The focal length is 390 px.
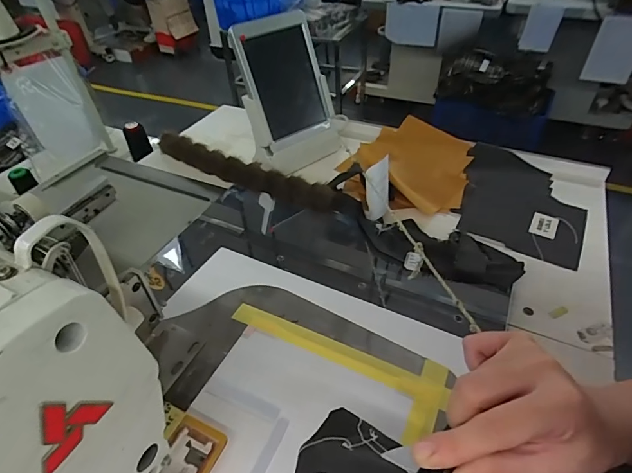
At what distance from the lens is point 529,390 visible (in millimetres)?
208

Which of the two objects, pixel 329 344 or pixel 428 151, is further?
pixel 428 151

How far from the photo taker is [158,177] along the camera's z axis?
720mm

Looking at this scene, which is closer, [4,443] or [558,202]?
[4,443]

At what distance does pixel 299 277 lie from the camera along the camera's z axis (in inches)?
20.22

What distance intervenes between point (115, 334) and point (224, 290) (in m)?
0.309

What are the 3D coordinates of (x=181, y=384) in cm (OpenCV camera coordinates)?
(-13.9, 15.4, 40.8)

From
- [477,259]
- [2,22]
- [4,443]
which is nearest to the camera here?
[4,443]

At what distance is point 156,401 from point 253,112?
528 mm

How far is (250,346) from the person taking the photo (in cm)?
44.3

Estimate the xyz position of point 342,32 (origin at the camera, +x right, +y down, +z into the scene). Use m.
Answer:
(0.164, -1.283, 2.473)

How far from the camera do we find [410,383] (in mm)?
402

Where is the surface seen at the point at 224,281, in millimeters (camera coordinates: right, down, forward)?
(-119, 59, 515)

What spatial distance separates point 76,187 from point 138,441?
0.608 meters

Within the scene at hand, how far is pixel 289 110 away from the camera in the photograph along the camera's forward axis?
0.702 meters

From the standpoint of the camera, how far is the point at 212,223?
603 millimetres

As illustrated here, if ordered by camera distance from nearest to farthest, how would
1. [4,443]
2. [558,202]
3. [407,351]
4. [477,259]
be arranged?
[4,443], [407,351], [477,259], [558,202]

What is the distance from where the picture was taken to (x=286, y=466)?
0.353 meters

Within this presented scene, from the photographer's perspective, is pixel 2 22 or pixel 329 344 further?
pixel 2 22

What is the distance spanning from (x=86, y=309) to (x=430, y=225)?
1.655ft

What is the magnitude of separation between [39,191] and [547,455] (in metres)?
0.775

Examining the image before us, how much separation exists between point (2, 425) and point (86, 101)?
934mm

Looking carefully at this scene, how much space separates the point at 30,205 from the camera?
24.5 centimetres
